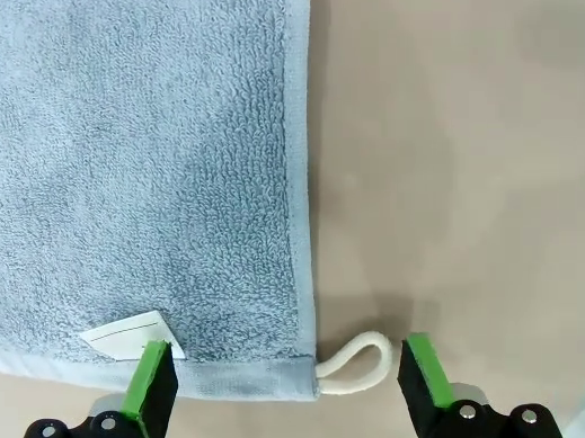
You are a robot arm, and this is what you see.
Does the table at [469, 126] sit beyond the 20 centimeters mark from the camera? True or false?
False
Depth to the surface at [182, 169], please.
13.0 centimeters
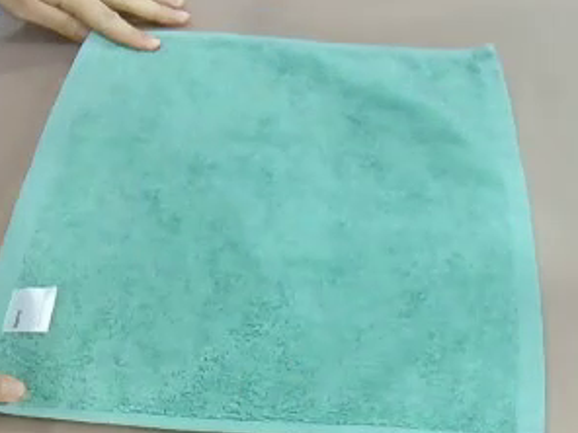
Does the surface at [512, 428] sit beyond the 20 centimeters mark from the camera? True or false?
True
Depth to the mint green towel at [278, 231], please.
45.5 centimeters
